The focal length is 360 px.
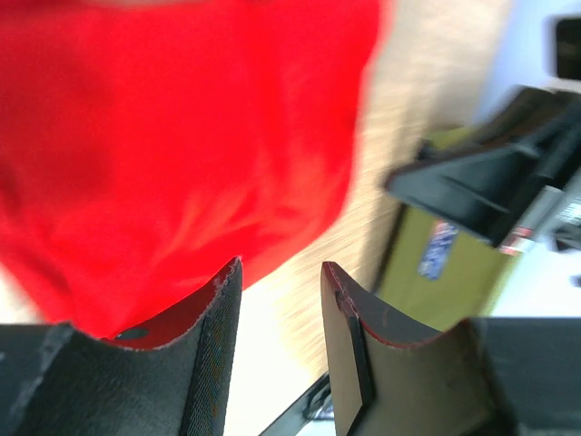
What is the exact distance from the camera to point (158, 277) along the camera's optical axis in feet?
0.73

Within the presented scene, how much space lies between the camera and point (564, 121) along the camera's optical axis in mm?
205

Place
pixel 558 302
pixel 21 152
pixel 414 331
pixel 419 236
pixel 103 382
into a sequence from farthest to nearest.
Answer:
pixel 558 302
pixel 419 236
pixel 21 152
pixel 414 331
pixel 103 382

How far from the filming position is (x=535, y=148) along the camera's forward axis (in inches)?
8.40

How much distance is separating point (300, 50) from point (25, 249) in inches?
7.65

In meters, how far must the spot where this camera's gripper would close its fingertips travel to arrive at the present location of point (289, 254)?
0.18

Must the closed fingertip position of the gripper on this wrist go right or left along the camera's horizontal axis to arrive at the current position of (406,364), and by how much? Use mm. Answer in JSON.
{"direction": "right", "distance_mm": 19}

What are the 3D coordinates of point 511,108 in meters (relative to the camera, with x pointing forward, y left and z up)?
(0.234, -0.146, 0.074)

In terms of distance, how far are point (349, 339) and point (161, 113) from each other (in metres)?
0.15

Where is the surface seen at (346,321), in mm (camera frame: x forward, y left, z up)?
(83, -13, -23)

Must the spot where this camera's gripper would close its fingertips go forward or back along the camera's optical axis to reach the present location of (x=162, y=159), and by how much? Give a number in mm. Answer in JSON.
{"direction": "forward", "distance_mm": 41}

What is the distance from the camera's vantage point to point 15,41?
12.6cm

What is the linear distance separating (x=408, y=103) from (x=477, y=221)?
8.48 inches

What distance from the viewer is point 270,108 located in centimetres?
23.5

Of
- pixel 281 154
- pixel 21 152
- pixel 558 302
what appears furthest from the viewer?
pixel 558 302

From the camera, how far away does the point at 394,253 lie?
537 millimetres

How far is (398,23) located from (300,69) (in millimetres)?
138

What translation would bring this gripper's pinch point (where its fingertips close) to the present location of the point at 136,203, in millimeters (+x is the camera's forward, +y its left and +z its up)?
(38, 78, 27)

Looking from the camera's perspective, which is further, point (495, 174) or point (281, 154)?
point (281, 154)

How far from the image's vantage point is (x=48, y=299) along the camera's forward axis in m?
0.18

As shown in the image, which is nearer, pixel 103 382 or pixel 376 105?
pixel 103 382

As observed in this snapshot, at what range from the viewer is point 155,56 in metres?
0.16

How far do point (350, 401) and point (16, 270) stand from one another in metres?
0.16

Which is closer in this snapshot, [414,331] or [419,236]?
[414,331]

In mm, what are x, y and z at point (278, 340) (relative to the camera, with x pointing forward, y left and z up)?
(408, 15, -138)

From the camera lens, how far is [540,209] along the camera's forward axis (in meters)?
0.22

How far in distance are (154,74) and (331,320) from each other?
140 mm
